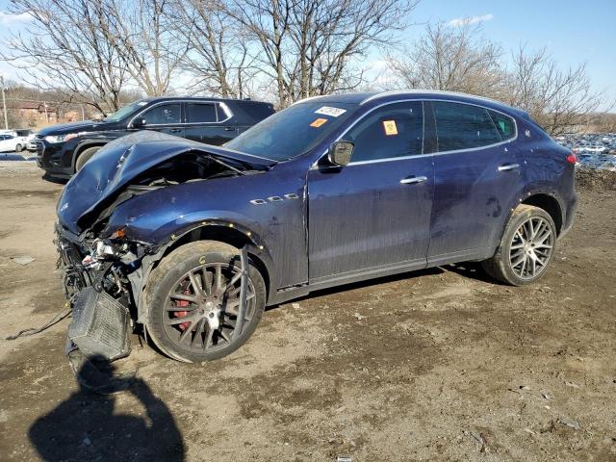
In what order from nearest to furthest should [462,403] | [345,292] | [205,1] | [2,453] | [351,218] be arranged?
[2,453] < [462,403] < [351,218] < [345,292] < [205,1]

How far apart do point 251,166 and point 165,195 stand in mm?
661

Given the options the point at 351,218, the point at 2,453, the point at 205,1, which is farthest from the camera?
the point at 205,1

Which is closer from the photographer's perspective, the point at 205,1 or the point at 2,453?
the point at 2,453

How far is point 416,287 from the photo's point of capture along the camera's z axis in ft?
16.0

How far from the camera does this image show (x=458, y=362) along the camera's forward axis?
3441 mm

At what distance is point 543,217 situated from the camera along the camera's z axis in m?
4.77

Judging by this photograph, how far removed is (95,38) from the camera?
14312 mm

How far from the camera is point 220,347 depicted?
340 cm

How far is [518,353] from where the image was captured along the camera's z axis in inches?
141

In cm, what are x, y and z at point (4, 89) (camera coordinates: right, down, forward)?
(-2413, -1128, 3925)

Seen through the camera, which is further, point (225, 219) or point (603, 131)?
point (603, 131)

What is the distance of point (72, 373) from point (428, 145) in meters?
3.16

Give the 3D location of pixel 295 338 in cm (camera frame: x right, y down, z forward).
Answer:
(-9, 82, 377)

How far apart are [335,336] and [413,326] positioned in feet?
2.19

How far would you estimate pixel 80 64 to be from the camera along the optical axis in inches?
567

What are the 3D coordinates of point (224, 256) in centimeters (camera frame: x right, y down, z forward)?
(-56, 17, 333)

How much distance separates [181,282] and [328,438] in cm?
136

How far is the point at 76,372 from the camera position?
314 centimetres

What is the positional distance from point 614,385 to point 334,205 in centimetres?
219

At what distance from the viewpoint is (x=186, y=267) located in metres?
3.21

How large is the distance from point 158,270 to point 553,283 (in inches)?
155
